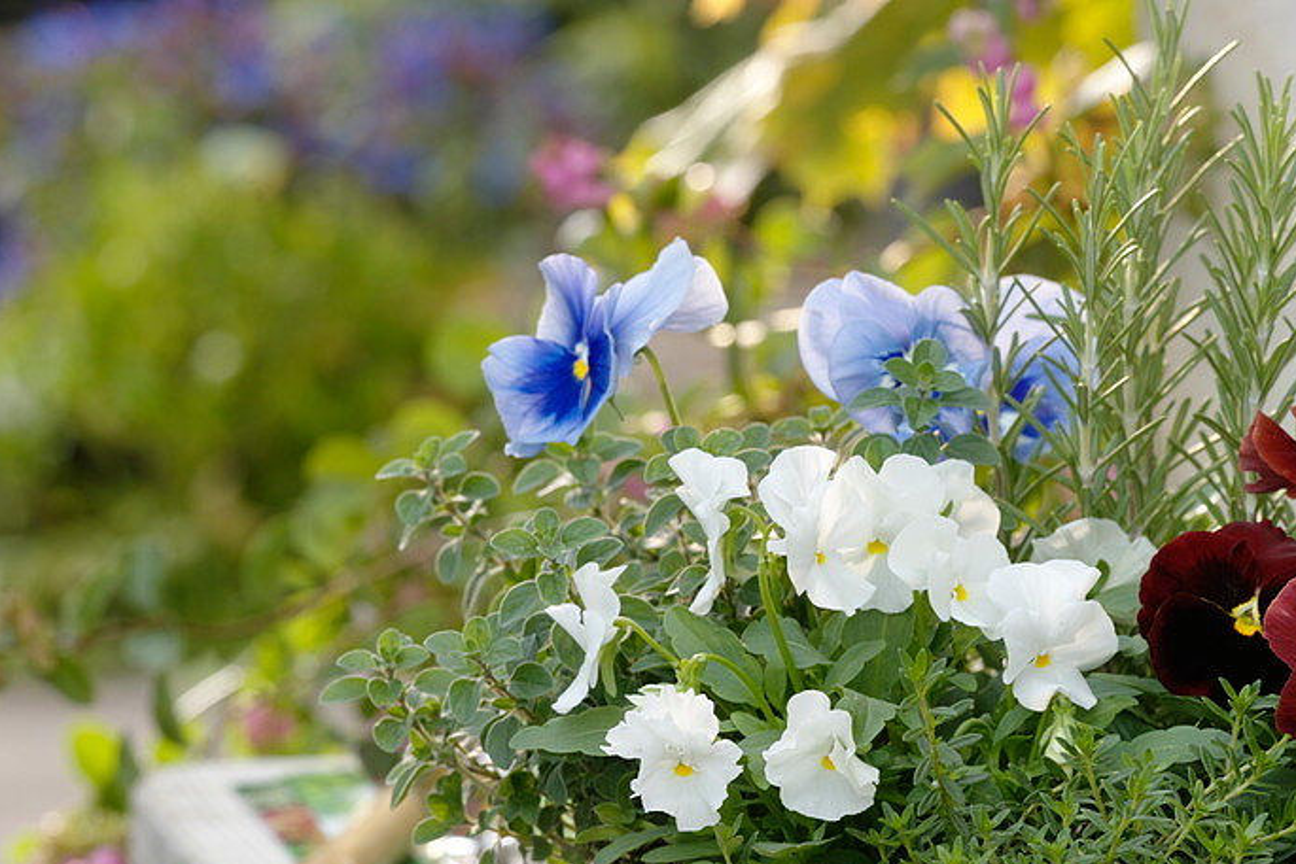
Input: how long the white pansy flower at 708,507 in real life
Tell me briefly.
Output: My estimate is 4.4 cm.
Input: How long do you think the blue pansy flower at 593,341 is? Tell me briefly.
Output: 7.5 cm or so.
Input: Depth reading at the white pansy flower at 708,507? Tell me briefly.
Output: 97.5 cm from the camera.
